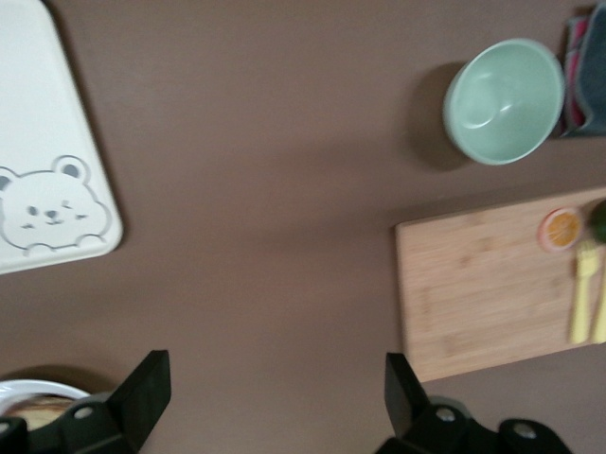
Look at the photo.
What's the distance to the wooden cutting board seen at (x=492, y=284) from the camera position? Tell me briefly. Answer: That's 48.5 centimeters.
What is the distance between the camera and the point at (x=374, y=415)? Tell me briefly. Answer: Somewhere near 54.0 centimeters.
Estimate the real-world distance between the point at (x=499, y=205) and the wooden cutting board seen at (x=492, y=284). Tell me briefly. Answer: Around 10.6 centimeters, point to point.
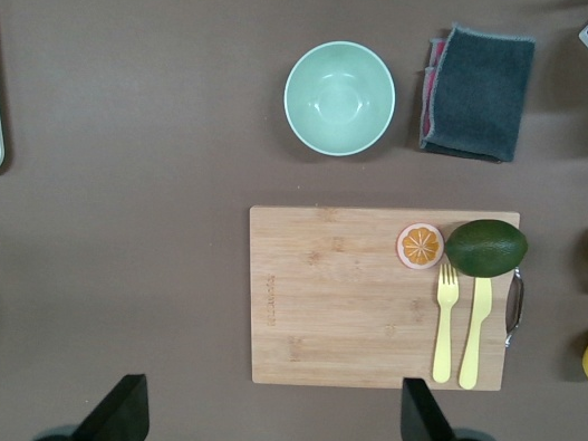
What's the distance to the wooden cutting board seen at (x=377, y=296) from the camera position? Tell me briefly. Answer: That's 54.8 centimeters.
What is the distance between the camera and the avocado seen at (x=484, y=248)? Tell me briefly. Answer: Somewhere near 46.8 centimeters.
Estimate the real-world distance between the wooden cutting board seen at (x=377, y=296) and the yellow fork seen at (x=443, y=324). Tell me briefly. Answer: Around 9.2 centimeters, point to point.
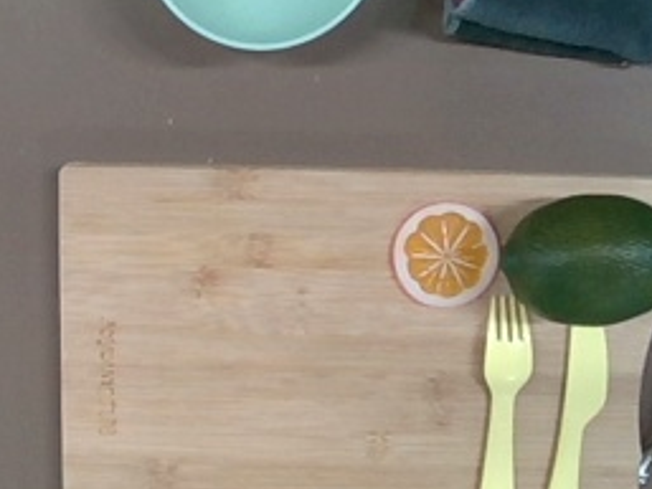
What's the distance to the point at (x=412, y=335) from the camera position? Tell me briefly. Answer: That's 56.3 centimeters.
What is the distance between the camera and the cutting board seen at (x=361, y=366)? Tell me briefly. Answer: Somewhere near 56.5 centimeters.
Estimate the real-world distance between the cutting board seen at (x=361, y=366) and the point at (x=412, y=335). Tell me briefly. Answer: Around 3.3 centimeters, point to point.
